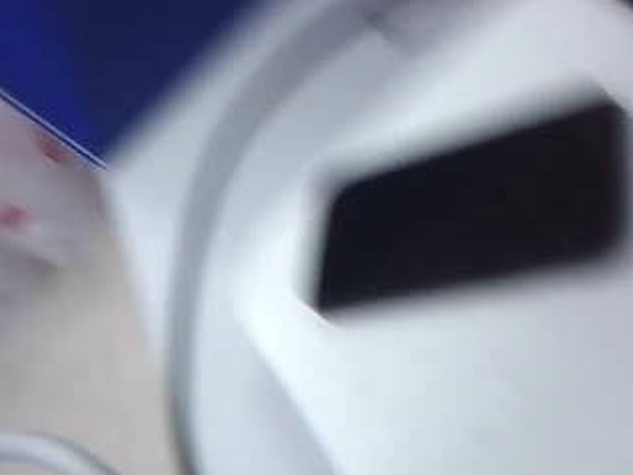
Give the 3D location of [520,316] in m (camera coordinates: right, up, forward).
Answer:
(0.090, -0.035, 0.400)

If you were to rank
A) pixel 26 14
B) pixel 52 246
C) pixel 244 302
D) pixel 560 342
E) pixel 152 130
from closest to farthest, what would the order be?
pixel 560 342 < pixel 244 302 < pixel 26 14 < pixel 152 130 < pixel 52 246

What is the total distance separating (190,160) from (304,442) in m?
0.26

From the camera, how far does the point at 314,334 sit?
478 mm

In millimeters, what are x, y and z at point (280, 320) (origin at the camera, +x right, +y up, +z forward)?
(-20, -46, 501)

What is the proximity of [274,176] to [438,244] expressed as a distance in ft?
0.53

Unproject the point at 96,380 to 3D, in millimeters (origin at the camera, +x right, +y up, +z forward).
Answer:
(-427, -276, 1735)

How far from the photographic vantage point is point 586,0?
469 mm

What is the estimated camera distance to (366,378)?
440mm

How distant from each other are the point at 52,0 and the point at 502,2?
299 millimetres

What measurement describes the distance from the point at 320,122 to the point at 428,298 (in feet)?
0.58

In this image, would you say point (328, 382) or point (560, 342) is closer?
point (560, 342)

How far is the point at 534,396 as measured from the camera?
376mm

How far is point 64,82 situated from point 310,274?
0.27 meters

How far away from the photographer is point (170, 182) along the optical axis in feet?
2.17

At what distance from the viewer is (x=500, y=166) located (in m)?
0.45

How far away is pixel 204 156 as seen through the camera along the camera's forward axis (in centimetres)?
64.5

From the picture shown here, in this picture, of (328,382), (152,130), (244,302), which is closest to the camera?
(328,382)

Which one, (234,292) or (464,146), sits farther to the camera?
(234,292)

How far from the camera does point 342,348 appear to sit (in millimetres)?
460

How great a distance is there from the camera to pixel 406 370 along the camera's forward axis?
427 mm

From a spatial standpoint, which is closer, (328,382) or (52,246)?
(328,382)

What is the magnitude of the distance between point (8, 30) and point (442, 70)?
303 mm
